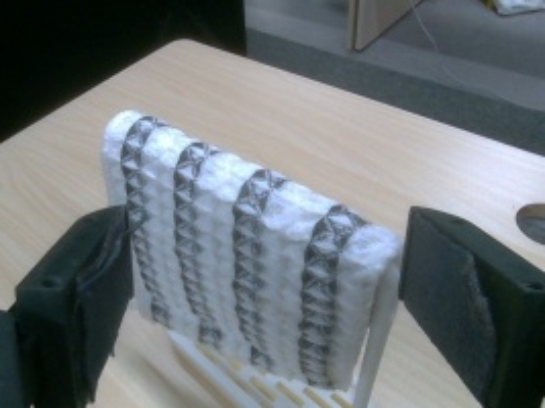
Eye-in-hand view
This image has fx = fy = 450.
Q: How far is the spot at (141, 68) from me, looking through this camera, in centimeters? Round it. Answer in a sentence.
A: The range from the camera to the spot at (141, 68) is 63 cm.
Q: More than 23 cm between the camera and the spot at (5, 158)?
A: yes
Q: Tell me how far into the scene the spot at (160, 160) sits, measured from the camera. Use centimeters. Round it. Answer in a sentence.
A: In this image, the depth of the spot at (160, 160) is roughly 19 cm.
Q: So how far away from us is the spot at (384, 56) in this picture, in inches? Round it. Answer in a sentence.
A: Relative to the camera, the spot at (384, 56) sits at a depth of 70 in.
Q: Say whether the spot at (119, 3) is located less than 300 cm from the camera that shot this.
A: yes
